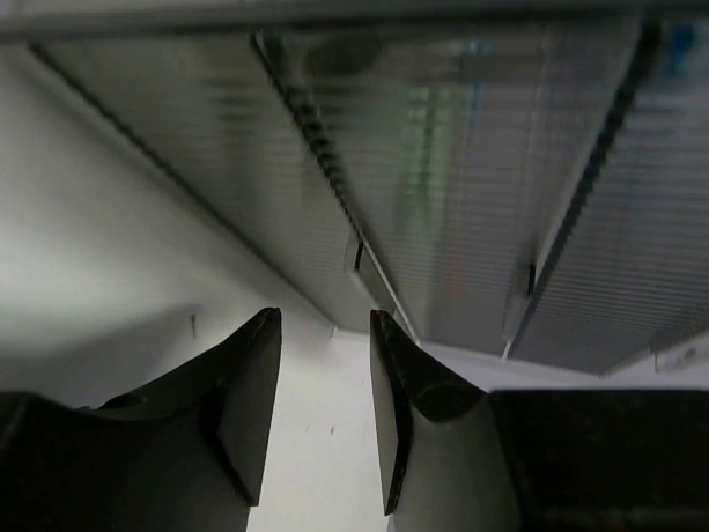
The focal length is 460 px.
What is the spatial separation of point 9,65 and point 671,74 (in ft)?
0.38

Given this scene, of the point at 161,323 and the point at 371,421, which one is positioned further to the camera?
the point at 371,421

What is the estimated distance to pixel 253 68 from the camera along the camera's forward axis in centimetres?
7.8

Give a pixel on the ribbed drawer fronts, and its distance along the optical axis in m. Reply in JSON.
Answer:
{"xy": [442, 218], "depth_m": 0.119}

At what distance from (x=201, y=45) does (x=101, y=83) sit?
0.106 ft

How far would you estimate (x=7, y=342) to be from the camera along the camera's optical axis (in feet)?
0.31

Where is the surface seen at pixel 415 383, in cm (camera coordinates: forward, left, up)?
(8.5, -1.1, -2.2)

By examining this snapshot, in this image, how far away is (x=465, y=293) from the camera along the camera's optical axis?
0.17 m

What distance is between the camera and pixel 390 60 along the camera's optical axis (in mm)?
71

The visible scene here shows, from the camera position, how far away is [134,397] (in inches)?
2.93

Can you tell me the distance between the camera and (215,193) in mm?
136

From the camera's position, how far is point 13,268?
9.4 cm

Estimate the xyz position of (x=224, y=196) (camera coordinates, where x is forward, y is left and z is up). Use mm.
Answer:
(137, 39, 21)

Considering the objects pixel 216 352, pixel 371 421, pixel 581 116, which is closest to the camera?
pixel 581 116

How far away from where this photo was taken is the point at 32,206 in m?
0.10

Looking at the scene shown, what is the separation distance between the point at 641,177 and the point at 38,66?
121mm

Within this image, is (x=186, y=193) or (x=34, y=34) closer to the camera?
(x=34, y=34)
